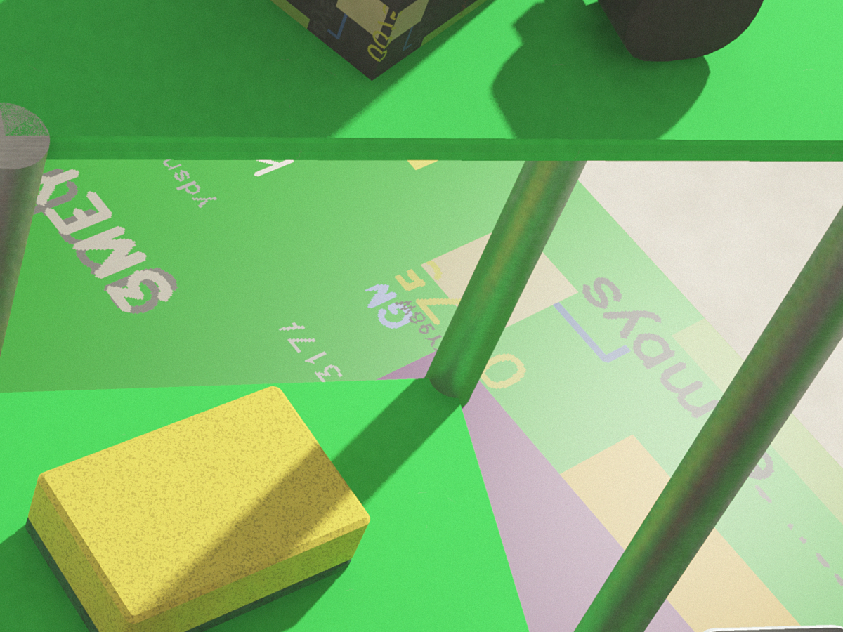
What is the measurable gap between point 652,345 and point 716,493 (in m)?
0.272

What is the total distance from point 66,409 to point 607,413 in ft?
0.752

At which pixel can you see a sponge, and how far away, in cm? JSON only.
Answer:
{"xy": [197, 519], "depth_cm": 83.1}

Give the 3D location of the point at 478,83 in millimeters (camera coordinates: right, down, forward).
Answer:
(14, -59, 591)

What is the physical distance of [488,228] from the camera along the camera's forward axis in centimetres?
101.9

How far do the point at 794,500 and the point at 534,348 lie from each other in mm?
125

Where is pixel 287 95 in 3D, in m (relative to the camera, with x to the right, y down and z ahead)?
(-0.033, -0.054, 0.570)

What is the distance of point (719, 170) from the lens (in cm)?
228.9

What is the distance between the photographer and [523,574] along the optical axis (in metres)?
0.908

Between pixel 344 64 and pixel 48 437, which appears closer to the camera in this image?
pixel 344 64

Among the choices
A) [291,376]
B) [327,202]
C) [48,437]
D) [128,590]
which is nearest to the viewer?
[128,590]

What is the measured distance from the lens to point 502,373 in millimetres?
970

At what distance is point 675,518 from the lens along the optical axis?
75.0 cm

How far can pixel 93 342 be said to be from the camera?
3.021 feet

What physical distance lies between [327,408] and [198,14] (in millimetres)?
362

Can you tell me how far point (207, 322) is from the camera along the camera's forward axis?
0.943 meters

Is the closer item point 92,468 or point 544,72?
point 544,72

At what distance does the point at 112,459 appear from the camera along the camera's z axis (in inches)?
32.95
